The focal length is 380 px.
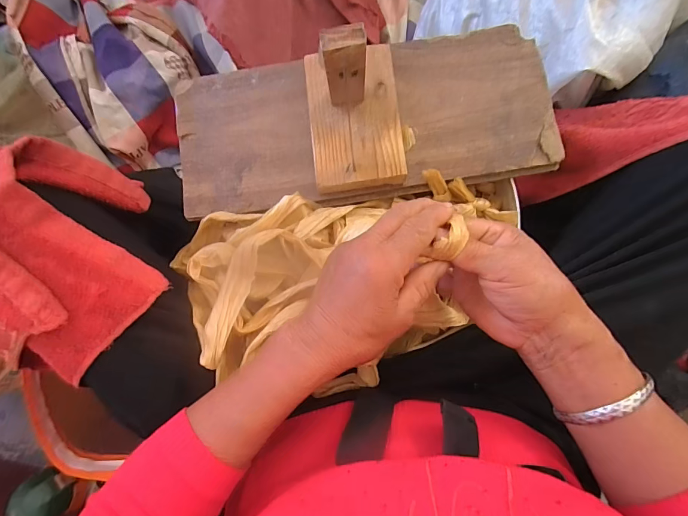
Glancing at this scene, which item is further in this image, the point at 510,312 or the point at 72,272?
the point at 72,272

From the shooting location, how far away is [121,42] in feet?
1.87

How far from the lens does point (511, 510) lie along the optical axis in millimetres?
212

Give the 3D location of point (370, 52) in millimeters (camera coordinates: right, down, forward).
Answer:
(27, -209, 385)

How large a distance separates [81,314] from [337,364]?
21.1cm

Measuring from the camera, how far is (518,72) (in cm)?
38.9

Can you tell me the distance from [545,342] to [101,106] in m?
0.66

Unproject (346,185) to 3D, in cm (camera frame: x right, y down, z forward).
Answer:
(0.2, -7.1, 37.1)

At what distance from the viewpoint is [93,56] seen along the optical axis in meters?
0.59

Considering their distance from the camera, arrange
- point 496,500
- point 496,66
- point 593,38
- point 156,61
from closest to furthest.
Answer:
point 496,500 → point 496,66 → point 593,38 → point 156,61

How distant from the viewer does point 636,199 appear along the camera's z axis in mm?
349

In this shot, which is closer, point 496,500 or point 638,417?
point 496,500

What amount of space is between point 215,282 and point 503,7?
531 millimetres

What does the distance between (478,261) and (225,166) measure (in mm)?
275

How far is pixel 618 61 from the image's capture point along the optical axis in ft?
1.43

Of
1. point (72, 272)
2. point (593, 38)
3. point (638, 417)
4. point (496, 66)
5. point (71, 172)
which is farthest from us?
point (593, 38)

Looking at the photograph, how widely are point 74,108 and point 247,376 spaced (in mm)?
576

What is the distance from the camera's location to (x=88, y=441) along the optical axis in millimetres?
439

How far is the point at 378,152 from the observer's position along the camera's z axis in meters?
0.37

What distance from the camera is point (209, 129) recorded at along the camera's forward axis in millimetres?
403

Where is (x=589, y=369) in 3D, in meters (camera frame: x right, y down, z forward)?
(0.163, 0.074, 0.250)

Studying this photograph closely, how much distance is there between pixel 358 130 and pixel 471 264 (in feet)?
0.61

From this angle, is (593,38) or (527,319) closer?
(527,319)
